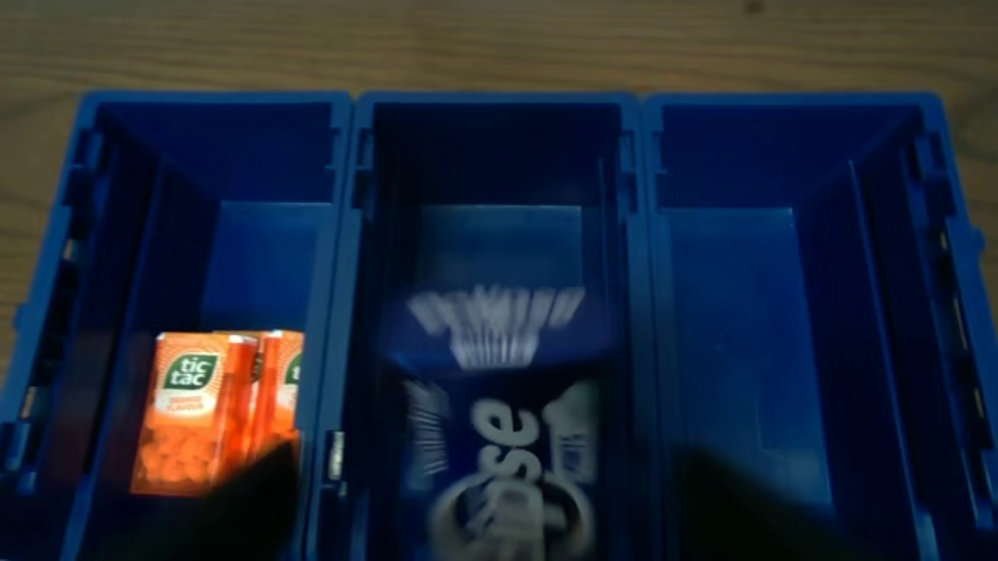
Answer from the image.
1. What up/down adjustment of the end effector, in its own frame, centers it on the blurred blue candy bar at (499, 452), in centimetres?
It's 7 centimetres down.
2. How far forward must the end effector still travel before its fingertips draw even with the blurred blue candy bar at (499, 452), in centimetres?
Estimated 6 centimetres.
